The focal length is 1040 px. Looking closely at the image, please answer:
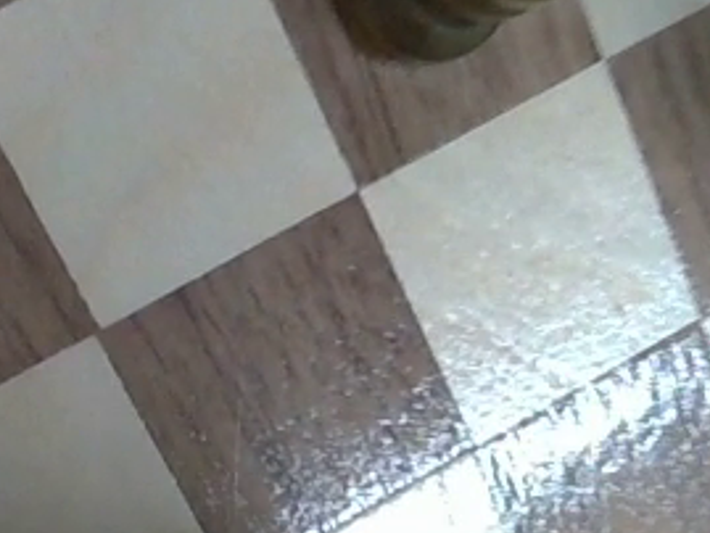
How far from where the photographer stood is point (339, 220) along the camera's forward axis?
0.106 meters

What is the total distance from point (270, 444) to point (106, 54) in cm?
4.2

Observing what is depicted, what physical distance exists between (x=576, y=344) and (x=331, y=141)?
0.035 meters

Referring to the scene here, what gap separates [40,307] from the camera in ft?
0.317

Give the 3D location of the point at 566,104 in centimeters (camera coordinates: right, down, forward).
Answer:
(2.1, -1.6, 11.4)

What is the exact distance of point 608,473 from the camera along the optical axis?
11.8 centimetres

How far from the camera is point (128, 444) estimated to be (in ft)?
0.329

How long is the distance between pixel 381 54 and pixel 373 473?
0.042 metres

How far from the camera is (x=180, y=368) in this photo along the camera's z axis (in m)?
0.102

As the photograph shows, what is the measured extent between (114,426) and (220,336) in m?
0.014

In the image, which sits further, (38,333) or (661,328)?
(661,328)

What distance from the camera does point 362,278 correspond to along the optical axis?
107 millimetres

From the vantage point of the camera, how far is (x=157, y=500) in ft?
0.333

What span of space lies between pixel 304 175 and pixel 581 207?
0.031 meters

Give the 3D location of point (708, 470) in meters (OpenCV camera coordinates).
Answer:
(0.040, 0.024, 0.123)

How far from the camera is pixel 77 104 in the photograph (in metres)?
0.097

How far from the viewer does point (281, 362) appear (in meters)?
0.105

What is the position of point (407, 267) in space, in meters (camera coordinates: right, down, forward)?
(0.005, 0.000, 0.109)
